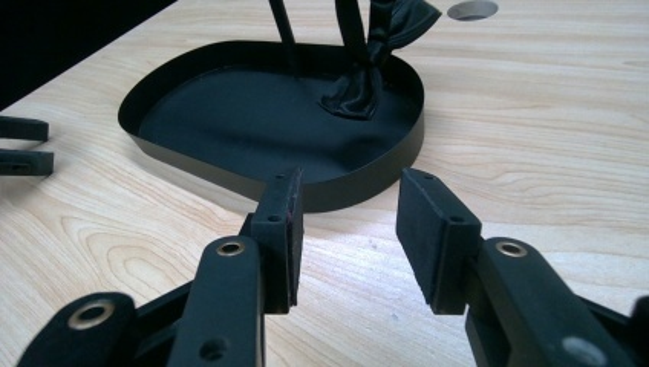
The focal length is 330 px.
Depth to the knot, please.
Roughly 202 mm
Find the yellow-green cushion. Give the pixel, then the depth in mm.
I can't spot any yellow-green cushion.
